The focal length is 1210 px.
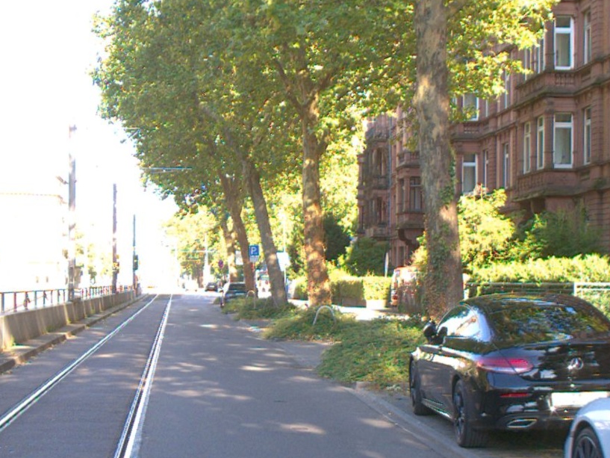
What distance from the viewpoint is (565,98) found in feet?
162

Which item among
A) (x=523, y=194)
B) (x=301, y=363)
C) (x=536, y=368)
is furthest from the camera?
(x=523, y=194)

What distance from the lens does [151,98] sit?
51601 millimetres

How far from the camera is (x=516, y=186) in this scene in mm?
53068

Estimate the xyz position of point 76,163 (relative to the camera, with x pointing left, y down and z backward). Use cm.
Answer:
(804, -219, -4213)

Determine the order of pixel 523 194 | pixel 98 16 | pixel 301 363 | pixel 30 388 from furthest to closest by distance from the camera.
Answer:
1. pixel 523 194
2. pixel 98 16
3. pixel 301 363
4. pixel 30 388

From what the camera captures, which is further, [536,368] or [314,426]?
[314,426]

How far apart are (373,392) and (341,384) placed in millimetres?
1809

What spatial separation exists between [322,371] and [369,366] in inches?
122

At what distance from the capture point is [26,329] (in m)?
27.5

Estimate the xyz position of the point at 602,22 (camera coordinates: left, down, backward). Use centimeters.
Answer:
(-1126, -749, -4730)

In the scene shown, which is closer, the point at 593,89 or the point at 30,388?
the point at 30,388

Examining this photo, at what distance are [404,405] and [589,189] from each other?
3342 cm

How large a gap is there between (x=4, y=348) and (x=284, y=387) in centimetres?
824

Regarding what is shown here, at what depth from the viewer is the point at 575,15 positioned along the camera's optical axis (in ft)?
163

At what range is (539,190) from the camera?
50.0 meters

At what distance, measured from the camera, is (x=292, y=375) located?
20582mm

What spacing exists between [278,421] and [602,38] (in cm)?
3678

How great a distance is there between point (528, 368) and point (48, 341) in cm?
1837

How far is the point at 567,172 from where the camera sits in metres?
49.4

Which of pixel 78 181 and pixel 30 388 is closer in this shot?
pixel 30 388

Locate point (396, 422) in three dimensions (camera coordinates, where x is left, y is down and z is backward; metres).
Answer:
(-1.02, 2.09, -13.73)

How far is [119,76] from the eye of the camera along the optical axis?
4847cm
